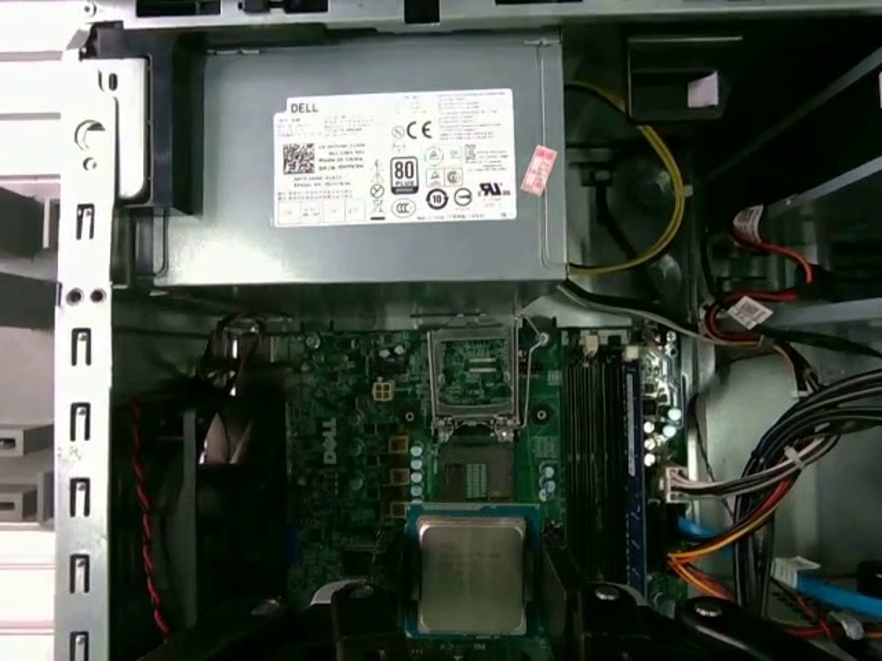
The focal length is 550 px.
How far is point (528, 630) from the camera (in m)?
0.15
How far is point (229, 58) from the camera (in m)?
0.18
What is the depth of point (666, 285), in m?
0.32
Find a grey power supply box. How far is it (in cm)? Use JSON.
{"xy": [368, 161], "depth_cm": 17.5}
